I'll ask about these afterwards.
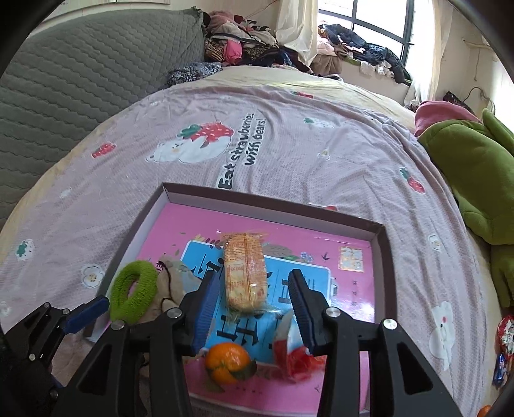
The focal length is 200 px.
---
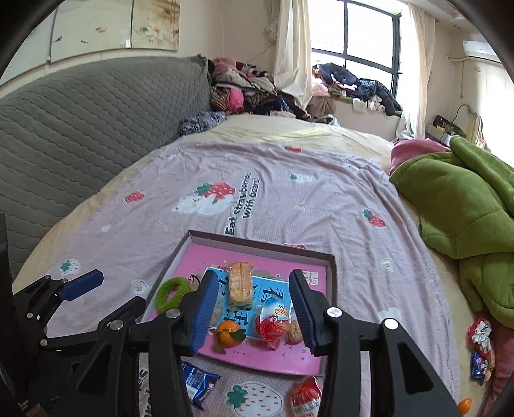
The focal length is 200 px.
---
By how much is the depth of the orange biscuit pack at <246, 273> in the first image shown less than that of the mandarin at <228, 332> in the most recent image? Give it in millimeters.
69 millimeters
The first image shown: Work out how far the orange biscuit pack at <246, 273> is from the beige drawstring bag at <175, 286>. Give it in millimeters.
About 64 millimeters
